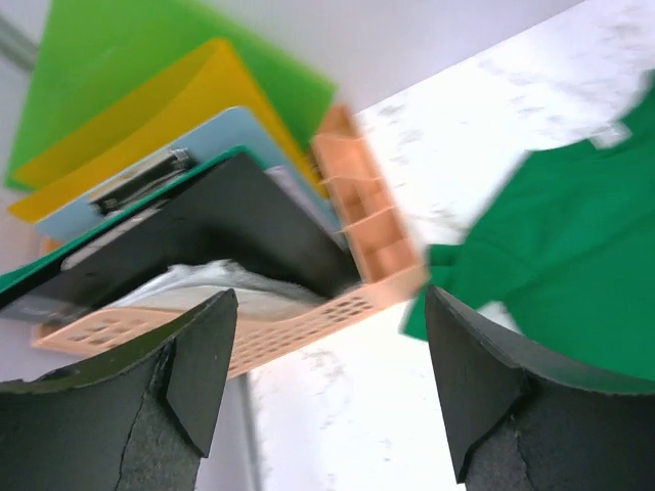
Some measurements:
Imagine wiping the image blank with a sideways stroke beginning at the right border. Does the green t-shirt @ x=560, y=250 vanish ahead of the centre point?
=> yes
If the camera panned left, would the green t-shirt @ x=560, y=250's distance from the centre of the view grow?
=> yes
